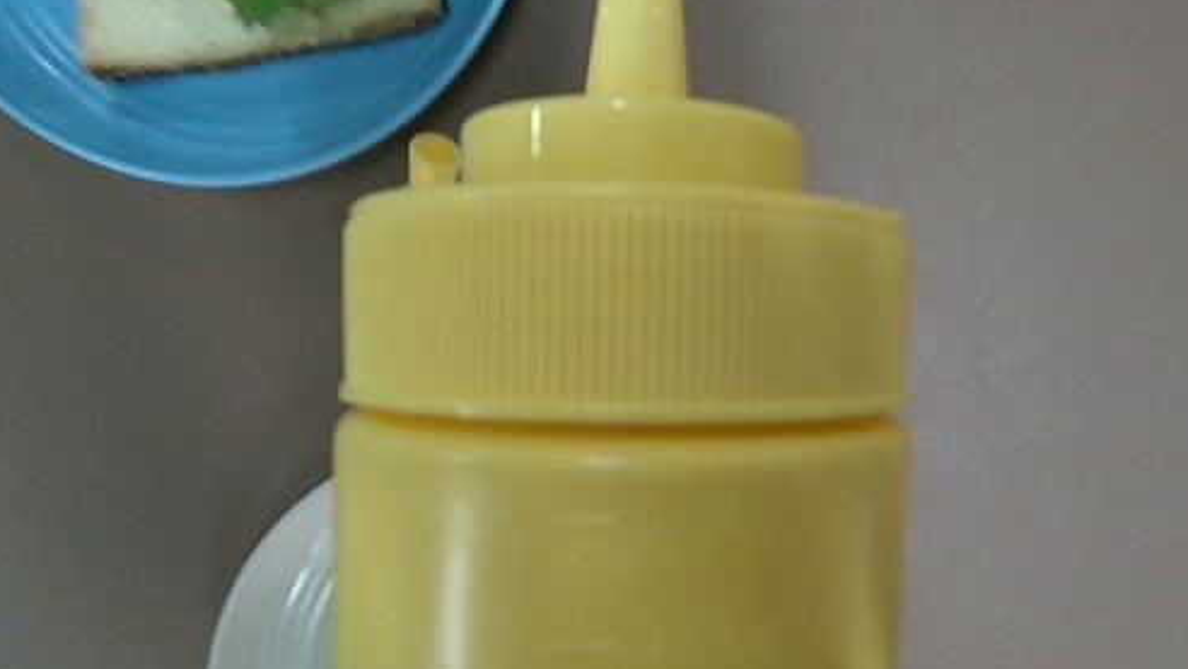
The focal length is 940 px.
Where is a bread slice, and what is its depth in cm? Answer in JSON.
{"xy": [153, 20], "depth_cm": 27.2}
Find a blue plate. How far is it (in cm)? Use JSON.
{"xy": [286, 117], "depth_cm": 28.5}
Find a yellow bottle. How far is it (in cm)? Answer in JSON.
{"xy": [619, 455], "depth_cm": 7.7}
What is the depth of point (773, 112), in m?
0.285
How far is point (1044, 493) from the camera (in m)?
0.301
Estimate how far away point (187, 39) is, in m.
0.273
